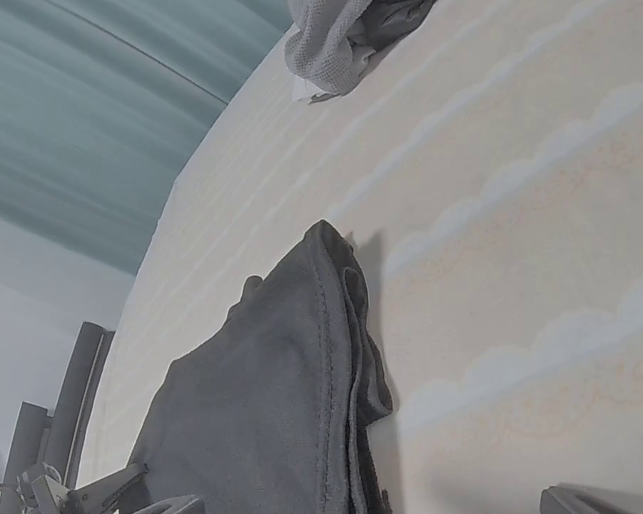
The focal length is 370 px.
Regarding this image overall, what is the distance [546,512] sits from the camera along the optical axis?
70 millimetres

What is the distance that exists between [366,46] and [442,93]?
156 mm

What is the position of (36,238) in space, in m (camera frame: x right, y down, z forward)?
(-2.012, -0.193, 2.299)

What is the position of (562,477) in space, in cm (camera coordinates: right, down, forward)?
(6.5, 5.8, 7.5)

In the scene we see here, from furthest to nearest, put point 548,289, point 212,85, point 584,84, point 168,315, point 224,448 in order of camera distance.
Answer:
point 212,85 > point 168,315 > point 224,448 > point 584,84 > point 548,289

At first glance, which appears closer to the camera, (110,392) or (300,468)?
(300,468)

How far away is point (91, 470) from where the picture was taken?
67.9 cm

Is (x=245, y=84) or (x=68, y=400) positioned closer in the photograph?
(x=245, y=84)

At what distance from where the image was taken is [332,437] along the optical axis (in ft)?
0.443

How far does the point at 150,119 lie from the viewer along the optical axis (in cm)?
171.3

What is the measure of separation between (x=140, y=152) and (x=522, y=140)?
2.059 m

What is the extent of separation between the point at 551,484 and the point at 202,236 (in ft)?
1.868

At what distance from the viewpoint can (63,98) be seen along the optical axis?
1.594 m

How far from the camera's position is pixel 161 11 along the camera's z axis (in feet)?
4.376

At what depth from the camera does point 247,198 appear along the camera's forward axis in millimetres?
451

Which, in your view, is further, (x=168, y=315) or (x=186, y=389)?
(x=168, y=315)

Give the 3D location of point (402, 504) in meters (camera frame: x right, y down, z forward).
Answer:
(0.028, 0.087, 0.110)

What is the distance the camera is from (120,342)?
943mm

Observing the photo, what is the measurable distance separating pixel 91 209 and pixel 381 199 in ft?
8.051

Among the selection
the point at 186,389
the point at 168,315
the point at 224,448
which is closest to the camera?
the point at 224,448

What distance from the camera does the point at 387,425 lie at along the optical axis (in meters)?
0.134

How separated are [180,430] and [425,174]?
0.882ft

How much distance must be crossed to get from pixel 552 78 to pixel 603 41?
0.101ft
